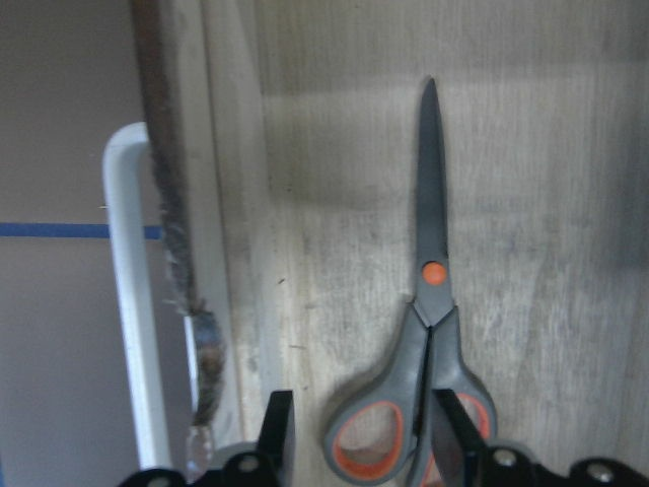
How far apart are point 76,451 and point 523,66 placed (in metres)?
0.403

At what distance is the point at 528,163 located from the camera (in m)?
0.198

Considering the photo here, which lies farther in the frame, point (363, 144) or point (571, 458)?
point (571, 458)

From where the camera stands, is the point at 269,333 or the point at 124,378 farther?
the point at 124,378

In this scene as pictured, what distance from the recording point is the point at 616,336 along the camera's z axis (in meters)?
0.207

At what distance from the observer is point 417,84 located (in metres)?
0.197

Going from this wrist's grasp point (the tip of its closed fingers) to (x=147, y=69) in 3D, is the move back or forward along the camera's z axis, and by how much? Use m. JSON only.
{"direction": "back", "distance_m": 0.019}

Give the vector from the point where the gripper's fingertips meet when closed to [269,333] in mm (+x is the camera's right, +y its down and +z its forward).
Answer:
(-37, -19, 47)

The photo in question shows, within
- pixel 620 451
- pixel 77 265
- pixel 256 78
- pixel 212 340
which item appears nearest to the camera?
pixel 212 340

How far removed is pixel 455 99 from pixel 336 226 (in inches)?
2.91

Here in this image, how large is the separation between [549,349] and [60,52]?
0.344 m

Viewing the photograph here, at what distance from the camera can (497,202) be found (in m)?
0.202

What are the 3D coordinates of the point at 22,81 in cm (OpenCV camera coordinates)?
(-20.5, -11.1, 31.7)

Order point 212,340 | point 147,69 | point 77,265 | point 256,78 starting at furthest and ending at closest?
point 77,265 > point 256,78 > point 212,340 > point 147,69

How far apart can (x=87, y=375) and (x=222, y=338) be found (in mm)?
234

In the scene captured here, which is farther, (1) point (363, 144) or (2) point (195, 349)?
(1) point (363, 144)

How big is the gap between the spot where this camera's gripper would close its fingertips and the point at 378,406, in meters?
0.063

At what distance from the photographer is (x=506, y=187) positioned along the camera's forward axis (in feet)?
0.658

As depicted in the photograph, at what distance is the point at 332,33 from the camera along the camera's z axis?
0.197 metres

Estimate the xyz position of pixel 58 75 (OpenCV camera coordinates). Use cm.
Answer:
(-18.0, -11.4, 31.5)

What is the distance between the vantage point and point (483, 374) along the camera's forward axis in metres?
0.218

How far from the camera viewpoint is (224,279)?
18.1 cm

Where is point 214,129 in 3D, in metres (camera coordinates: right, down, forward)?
(-0.041, -0.043, 0.173)

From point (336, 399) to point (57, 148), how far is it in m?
0.256

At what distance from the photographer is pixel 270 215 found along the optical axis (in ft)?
0.701

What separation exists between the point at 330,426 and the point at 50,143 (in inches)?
10.52

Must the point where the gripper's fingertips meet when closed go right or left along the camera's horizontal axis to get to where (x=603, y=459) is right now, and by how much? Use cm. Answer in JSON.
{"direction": "right", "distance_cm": 5.0}
